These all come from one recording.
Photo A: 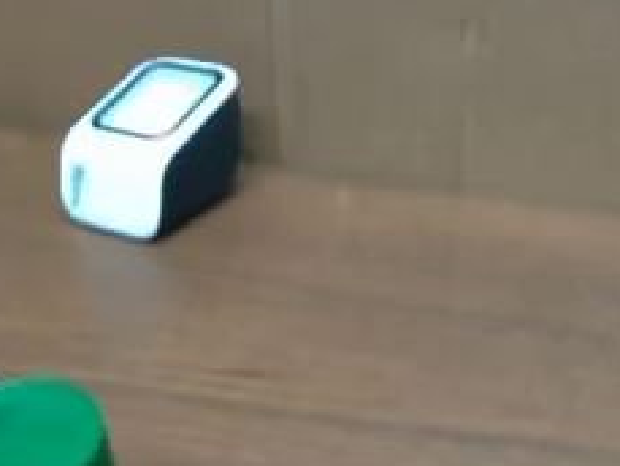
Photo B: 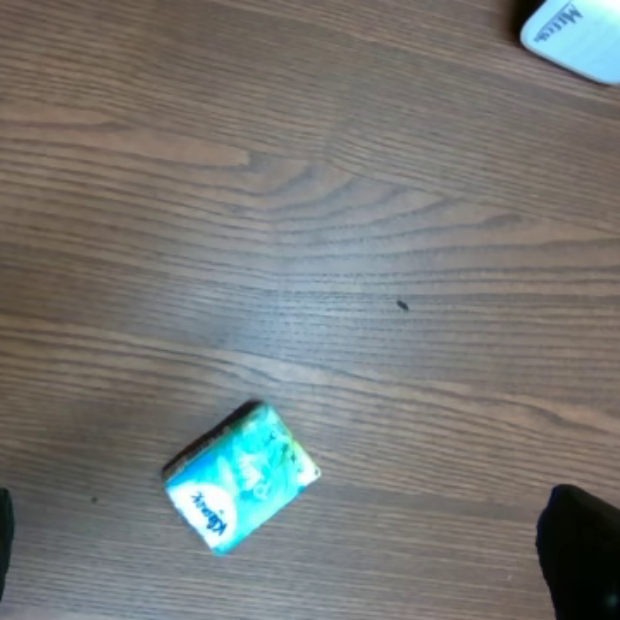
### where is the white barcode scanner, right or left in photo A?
left

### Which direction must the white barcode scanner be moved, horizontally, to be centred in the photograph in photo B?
left

